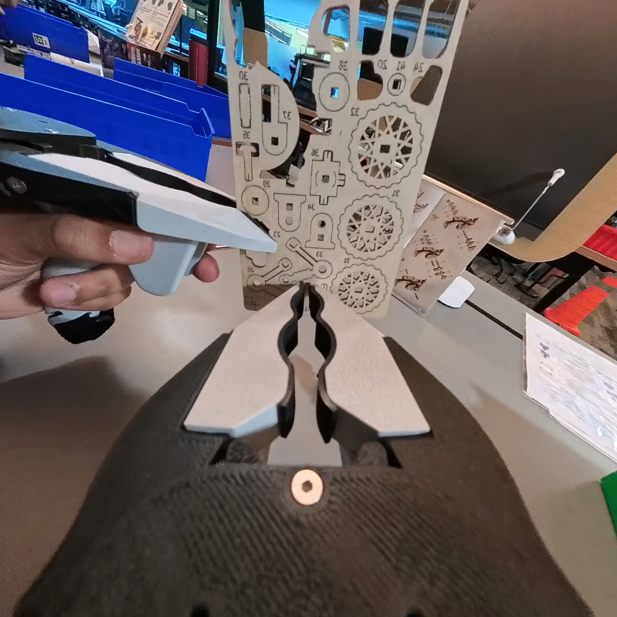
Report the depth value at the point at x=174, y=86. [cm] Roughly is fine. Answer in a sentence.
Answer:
The point at x=174, y=86 sits 64 centimetres from the camera.
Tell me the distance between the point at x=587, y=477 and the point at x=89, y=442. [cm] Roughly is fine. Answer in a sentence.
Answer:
As the crow flies, the point at x=587, y=477 to the point at x=89, y=442 is 44 centimetres.
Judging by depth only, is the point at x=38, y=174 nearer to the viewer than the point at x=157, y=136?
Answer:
Yes
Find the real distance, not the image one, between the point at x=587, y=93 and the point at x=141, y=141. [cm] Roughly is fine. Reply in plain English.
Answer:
Straight-line distance, the point at x=587, y=93 to the point at x=141, y=141: 62 centimetres.
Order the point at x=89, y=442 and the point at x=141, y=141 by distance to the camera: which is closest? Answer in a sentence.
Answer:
The nearer to the camera, of the point at x=89, y=442 and the point at x=141, y=141, is the point at x=89, y=442.
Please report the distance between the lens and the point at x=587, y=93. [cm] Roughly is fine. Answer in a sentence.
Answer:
Relative to the camera, the point at x=587, y=93 sits at a depth of 33 centimetres.
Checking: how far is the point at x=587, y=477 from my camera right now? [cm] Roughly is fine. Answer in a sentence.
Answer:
The point at x=587, y=477 appears at a camera distance of 26 centimetres.
